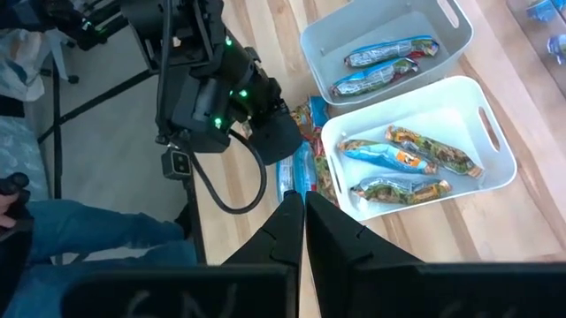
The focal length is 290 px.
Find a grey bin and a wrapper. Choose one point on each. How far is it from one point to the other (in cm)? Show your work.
Grey bin: pixel (368, 22), depth ≈ 44.7 cm
Wrapper: pixel (417, 47), depth ≈ 40.8 cm
Gap across the image ≈ 7.9 cm
Depth gap = 44.7 - 40.8 = 3.9 cm
Distance = √(gap across the image² + depth gap²) = √(7.9² + 3.9²) = 8.8 cm
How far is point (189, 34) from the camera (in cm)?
25.2
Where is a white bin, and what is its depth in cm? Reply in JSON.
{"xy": [437, 109], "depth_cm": 40.7}
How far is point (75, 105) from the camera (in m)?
2.070
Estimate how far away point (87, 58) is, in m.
2.126
